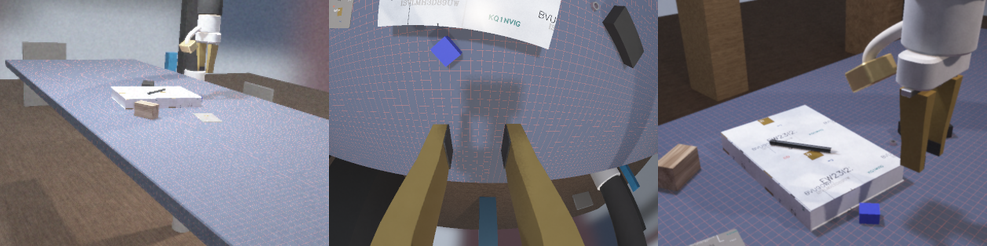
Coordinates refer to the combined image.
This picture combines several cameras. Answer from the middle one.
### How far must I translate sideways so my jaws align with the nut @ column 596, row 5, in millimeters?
About 136mm right.

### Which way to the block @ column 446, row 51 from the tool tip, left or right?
Looks like left.

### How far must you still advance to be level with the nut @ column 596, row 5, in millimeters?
Approx. 80mm.

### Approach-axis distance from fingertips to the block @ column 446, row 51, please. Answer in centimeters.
About 7.1cm, forward only.

